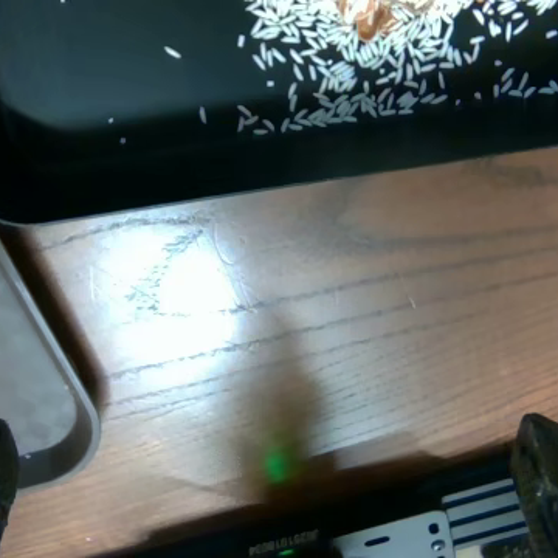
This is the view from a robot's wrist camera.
In which direction and by how much should the end effector translate sideways to align with the black tray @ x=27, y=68? Answer: left by 8.7 cm
30 cm forward along the gripper axis — would that still leave it short of the black tray? True or false? Answer: false
